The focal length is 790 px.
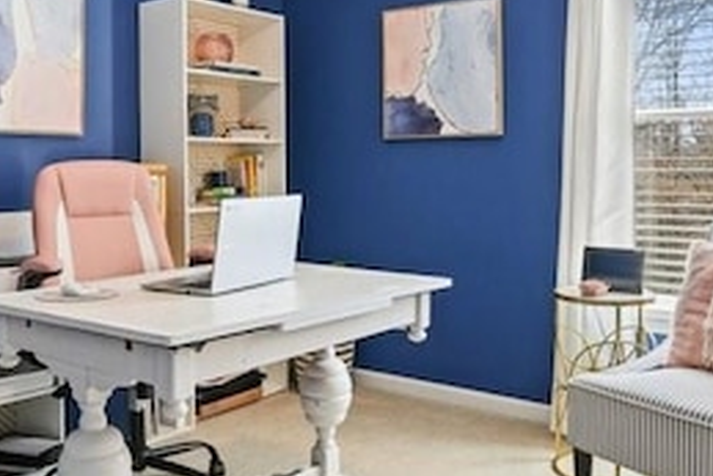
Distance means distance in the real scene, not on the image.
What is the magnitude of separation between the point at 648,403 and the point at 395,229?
192 centimetres

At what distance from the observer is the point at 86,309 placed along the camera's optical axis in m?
1.89

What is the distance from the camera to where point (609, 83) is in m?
3.21

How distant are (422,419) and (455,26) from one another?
1820 millimetres

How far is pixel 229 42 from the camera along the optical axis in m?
3.78

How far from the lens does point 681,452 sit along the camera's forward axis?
220cm

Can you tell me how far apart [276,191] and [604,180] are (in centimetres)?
166

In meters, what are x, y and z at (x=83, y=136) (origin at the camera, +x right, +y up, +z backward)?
(-1.20, 0.46, -3.40)

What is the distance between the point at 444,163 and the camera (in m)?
3.81

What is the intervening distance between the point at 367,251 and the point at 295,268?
1679 mm

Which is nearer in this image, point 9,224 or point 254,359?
point 254,359

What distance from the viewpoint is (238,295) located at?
6.83ft

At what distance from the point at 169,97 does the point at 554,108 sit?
1.73m

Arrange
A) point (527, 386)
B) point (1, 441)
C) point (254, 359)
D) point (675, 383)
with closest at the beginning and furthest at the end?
point (254, 359) → point (675, 383) → point (1, 441) → point (527, 386)

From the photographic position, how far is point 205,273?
2.35m

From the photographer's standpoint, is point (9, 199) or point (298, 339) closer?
point (298, 339)

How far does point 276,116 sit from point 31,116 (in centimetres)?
129

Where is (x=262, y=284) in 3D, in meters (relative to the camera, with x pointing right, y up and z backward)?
(-0.26, -0.12, -2.21)

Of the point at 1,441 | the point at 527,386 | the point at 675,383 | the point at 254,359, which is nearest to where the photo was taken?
the point at 254,359

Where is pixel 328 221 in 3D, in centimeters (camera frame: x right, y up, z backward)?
(-15, 10, -428)

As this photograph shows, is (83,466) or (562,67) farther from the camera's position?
(562,67)

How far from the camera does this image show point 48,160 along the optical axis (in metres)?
3.26

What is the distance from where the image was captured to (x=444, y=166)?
381 centimetres
